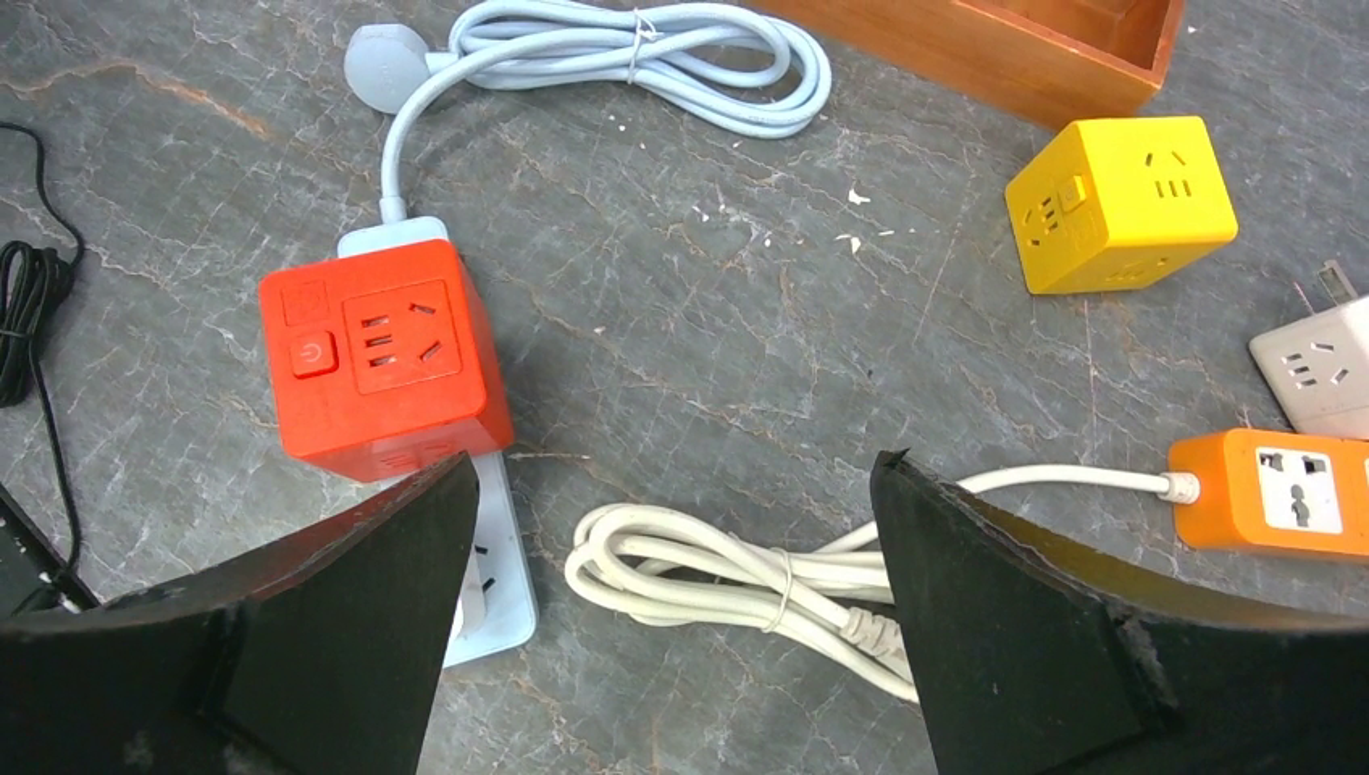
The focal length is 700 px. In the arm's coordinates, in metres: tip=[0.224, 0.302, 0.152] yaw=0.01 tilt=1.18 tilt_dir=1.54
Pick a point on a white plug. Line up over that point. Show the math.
White plug: at (1310, 354)
Where the gripper would land: (648, 517)
Offset right in the picture ≈ 0.295 m
Offset up in the picture ≈ 0.077 m
Picture right, in the arm's axes = (cos(yaw), sin(yaw)) = (cos(0.01), sin(0.01)) = (1.000, 0.010)
Picture up, in the arm's axes = (-sin(yaw), cos(yaw)) = (-0.010, 1.000)
Move = offset right * picture right + offset up * picture up = 0.295 * (1.000, 0.010) + 0.077 * (-0.010, 1.000) = (0.294, 0.080) m
Goal = tip + move = (0.224, 0.302) + (0.294, 0.080) = (0.518, 0.382) m
Length of the move = sqrt(0.294^2 + 0.080^2) = 0.305 m
Lined up before the move (within 0.02 m)? 0.305 >= 0.02, so no
